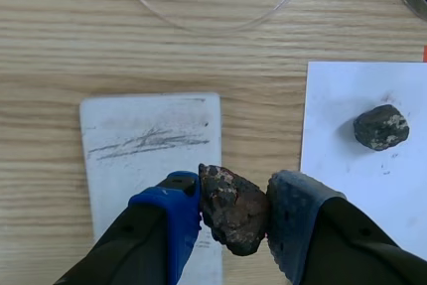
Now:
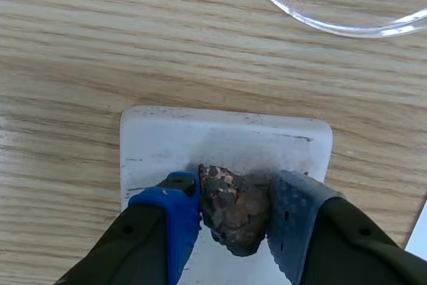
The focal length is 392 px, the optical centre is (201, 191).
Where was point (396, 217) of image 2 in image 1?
[287, 160]
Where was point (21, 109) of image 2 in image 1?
[11, 110]
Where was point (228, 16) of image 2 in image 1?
[141, 33]
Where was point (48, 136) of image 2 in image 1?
[30, 127]
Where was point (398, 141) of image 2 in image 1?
[270, 102]
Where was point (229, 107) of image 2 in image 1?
[152, 92]
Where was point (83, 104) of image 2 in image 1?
[54, 101]
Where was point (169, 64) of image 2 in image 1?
[107, 67]
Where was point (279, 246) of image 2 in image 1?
on the gripper
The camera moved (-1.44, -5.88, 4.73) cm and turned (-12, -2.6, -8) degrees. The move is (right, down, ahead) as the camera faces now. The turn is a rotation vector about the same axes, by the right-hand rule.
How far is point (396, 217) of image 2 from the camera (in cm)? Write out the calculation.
Same point in image 1: (287, 160)
Lens distortion: small
Without the rotation = (287, 160) rotated by (12, 2.6, 8) degrees = (319, 89)
Shift in y = 89 − 217 = -128 px
Pixels from centre = 89 − 191 = -102 px
Depth = (focal length × move down − pixels from centre × move ahead) / shift = (392 × (-5.88) − (-102) × 4.73) / (-128) = (-2304.96 − (-482.46)) / (-128) = -1822.5 / (-128) = 14.2 cm
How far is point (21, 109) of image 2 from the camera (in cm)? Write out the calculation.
Same point in image 1: (11, 110)
Lens distortion: small
Without the rotation = (11, 110) rotated by (12, 2.6, 8) degrees = (39, -5)
Shift in y = -5 − 109 = -114 px
Pixels from centre = -5 − 191 = -196 px
Depth = (focal length × move down − pixels from centre × move ahead) / shift = (392 × (-5.88) − (-196) × 4.73) / (-114) = (-2304.96 − (-927.08)) / (-114) = -1377.88 / (-114) = 12.1 cm
